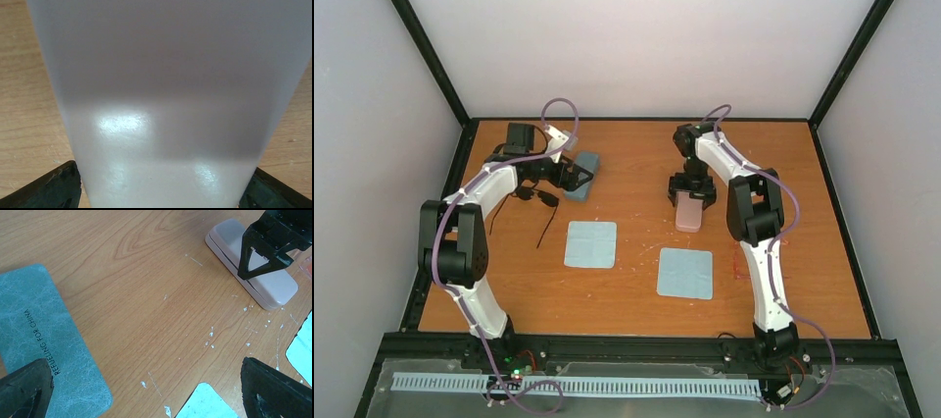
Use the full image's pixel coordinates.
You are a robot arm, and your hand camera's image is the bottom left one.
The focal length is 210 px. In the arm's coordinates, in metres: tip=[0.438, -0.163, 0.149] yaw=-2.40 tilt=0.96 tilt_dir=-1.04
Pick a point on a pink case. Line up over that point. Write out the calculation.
Pink case: at (251, 264)
Going straight down, the gripper lands at: (111, 388)
Gap right in the image ≈ 0.202 m
Gap up in the image ≈ 0.178 m
Image right, in the arm's axes = (cos(yaw), sin(yaw)) = (cos(-2.40), sin(-2.40)) = (-0.737, -0.675)
Image up, in the arm's axes = (-sin(yaw), cos(yaw)) = (0.675, -0.737)
Move = gap right × image right + gap up × image up = 0.202 × (-0.737, -0.675) + 0.178 × (0.675, -0.737) = (-0.029, -0.268) m
Target = tip + move = (0.438, -0.163) + (-0.029, -0.268) = (0.409, -0.431) m
Length of the move = √((-0.029)² + (-0.268)²) = 0.270 m
Lined up to begin with (within 0.02 m)? 0.270 ≥ 0.02, so no
